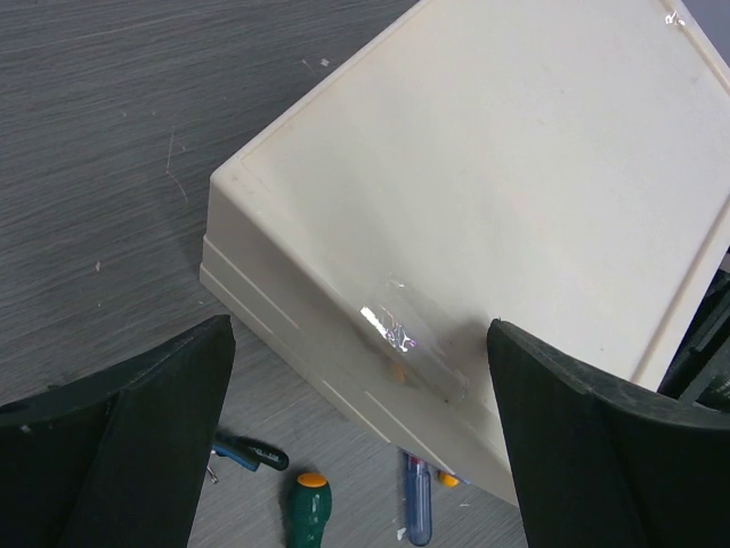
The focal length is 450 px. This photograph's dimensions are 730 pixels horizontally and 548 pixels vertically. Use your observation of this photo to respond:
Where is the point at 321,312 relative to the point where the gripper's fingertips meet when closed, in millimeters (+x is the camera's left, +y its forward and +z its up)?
(14, 12, 4)

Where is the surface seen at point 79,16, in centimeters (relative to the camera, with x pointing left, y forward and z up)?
(21.9, 33.9, 19.9)

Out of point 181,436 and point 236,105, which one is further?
point 236,105

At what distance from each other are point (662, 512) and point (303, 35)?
1.426ft

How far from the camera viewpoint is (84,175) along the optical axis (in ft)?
1.069

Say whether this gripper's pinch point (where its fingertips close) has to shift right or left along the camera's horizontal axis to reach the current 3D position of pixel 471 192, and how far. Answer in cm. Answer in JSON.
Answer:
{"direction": "right", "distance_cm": 4.0}

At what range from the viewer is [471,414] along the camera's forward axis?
0.489ft

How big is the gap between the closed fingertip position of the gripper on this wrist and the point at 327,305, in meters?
0.013

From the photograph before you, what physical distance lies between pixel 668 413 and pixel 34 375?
358mm

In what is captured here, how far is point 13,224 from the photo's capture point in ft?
1.004

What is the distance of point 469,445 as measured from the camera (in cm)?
16.2

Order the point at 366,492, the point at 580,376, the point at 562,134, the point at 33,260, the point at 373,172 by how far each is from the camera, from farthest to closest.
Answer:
the point at 366,492
the point at 33,260
the point at 562,134
the point at 373,172
the point at 580,376

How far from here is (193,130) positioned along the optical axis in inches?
14.08

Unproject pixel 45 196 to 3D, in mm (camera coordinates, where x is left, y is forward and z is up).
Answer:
(228, 315, 56)

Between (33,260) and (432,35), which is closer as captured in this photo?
(432,35)

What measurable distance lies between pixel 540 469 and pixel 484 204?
0.091 meters

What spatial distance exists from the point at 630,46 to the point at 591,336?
136 millimetres

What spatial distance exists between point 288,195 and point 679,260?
0.168 m

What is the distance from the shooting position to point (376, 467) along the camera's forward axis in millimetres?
375

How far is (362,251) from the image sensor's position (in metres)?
0.143

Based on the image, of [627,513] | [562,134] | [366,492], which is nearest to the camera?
[627,513]

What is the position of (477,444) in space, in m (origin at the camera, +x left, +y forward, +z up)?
(-0.039, 0.155, -0.059)

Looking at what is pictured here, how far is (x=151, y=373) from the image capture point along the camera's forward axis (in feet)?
0.307

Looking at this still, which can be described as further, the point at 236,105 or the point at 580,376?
the point at 236,105

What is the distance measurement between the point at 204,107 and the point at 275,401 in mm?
244

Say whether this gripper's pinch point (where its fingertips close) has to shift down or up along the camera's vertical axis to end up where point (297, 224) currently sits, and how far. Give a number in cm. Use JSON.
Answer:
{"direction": "up", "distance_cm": 3.3}

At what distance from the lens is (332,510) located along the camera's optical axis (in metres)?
0.357
